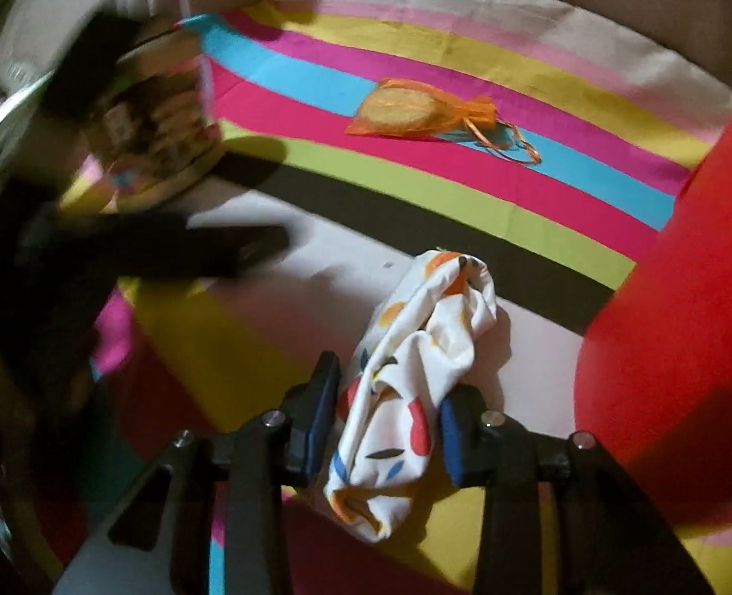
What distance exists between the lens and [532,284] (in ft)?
0.48

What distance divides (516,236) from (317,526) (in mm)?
178

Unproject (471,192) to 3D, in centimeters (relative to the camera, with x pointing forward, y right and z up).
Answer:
(19.8, 7.2, 7.2)

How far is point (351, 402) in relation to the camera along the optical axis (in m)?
0.09

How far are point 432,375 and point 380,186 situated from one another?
0.506 feet

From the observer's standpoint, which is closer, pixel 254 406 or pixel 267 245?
pixel 254 406

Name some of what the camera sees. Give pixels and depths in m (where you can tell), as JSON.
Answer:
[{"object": "orange mesh bag", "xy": [410, 112]}, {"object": "white cloth pouch", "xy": [415, 383], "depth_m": 0.089}, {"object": "jar", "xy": [157, 124], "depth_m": 0.185}, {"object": "red basket", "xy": [694, 317]}]

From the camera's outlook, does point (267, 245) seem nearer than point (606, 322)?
No

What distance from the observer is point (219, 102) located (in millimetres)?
317

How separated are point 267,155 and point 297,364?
0.21 metres

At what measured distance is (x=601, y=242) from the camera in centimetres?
16.1

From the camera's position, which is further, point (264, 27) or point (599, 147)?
point (264, 27)

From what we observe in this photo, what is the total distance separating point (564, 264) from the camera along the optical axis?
0.498 feet

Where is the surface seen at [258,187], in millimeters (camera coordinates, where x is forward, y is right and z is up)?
(222, -84, 84)

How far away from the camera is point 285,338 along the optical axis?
5.35 inches

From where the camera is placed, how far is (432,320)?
9.9cm

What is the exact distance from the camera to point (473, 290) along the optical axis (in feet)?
0.36

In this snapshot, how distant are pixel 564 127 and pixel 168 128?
14.45 inches
